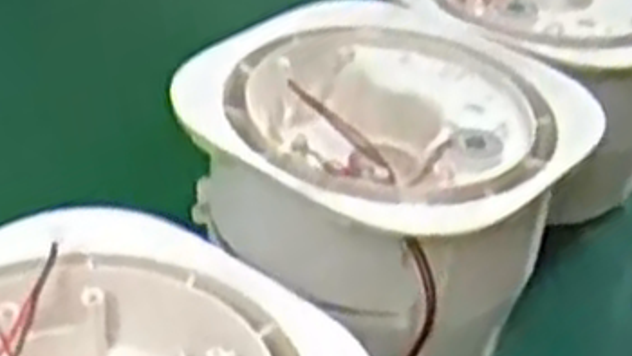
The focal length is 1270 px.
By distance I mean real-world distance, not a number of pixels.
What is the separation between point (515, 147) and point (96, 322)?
0.17 meters

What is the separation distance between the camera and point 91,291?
38.0 cm

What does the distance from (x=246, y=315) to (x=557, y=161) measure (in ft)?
0.47

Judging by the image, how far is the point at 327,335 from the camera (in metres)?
0.36

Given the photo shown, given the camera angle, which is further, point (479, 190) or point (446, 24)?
point (446, 24)

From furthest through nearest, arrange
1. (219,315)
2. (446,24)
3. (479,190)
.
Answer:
1. (446,24)
2. (479,190)
3. (219,315)

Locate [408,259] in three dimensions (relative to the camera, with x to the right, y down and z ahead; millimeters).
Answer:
(32, 28, 433)

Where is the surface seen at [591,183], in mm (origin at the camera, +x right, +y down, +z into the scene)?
(128, 3, 582)

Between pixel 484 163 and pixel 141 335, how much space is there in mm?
138

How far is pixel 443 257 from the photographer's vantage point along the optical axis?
1.431ft

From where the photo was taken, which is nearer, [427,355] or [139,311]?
[139,311]

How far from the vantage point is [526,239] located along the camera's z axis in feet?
1.56

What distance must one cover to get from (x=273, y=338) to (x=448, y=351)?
11.1cm

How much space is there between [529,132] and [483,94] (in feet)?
0.09

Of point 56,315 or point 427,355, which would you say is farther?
point 427,355

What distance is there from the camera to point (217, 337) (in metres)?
0.38

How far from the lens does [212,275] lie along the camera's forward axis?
0.39 metres

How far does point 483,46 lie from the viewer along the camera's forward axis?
1.712 ft

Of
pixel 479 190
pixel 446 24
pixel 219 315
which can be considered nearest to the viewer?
pixel 219 315

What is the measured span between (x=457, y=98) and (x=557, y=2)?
17.4cm

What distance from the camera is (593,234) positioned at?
1.720 ft

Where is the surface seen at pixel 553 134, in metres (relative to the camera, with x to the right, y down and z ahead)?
(0.090, -0.016, 0.478)

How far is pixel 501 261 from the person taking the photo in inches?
18.43
